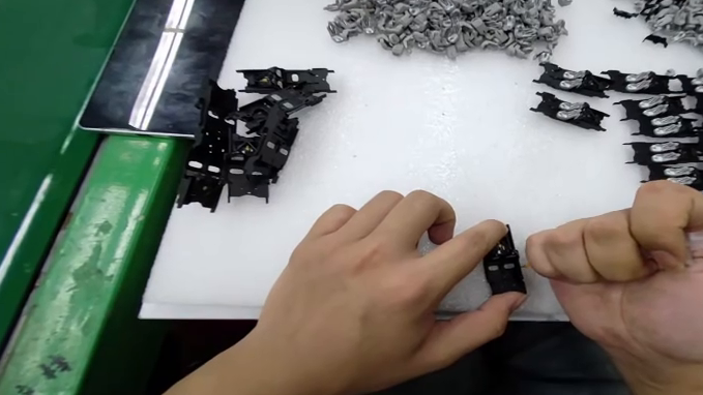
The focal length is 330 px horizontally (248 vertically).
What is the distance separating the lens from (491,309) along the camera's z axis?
16.3 cm

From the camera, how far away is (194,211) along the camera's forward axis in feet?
0.76

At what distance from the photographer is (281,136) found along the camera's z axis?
0.747 ft

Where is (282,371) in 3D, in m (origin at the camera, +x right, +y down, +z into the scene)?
(-0.028, 0.102, 0.157)

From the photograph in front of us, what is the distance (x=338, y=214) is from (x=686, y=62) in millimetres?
327

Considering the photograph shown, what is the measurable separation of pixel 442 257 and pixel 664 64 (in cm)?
29.1

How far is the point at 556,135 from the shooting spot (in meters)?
0.21

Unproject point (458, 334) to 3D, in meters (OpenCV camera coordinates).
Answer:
(0.053, 0.092, 0.156)

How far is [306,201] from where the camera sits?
22.3 centimetres

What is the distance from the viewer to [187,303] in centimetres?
23.1

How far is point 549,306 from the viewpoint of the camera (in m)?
0.18

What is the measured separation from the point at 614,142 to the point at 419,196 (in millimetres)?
170

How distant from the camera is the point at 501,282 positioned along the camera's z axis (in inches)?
7.19

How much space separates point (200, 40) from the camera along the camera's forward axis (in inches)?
11.07

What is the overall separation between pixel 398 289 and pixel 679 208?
125 mm

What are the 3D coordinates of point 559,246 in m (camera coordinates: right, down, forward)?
(0.098, 0.032, 0.137)

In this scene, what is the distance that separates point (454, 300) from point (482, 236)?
64mm
